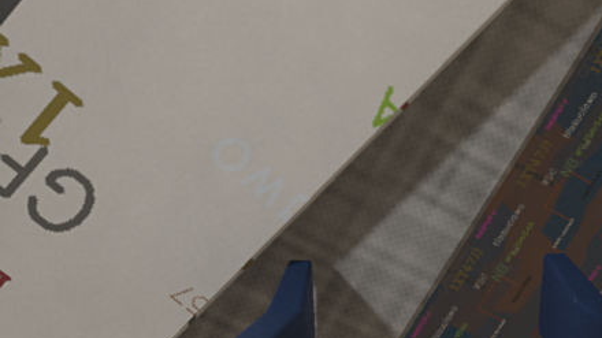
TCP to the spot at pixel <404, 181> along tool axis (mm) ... 8
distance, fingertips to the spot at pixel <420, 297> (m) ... 0.009
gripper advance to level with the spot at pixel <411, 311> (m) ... 0.007
